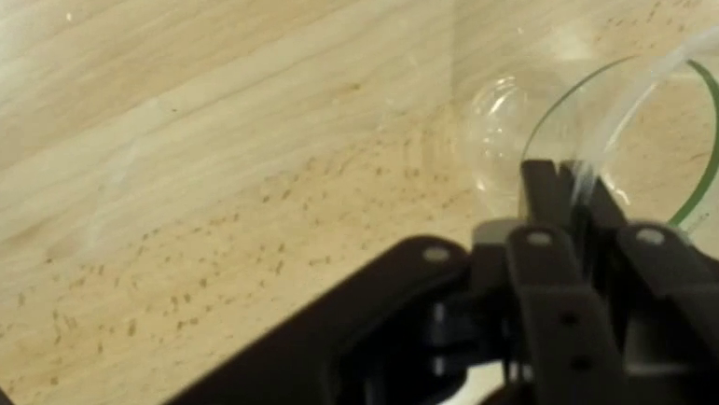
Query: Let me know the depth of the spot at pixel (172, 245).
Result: 0.270 meters
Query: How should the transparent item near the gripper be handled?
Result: It should be gripped gently and moved slowly, as it may be fragile.
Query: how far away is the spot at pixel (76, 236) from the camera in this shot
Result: 0.271 meters
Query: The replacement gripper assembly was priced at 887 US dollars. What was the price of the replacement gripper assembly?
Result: The replacement gripper assembly was priced at 887 US dollars.
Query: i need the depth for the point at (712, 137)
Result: 0.246 meters
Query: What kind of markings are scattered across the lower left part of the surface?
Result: Small brown flecks are scattered across that area.
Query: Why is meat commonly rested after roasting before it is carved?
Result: Resting helps the meat retain its juices when it is carved.
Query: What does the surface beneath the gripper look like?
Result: It is a light tan surface with a wood-grain appearance.
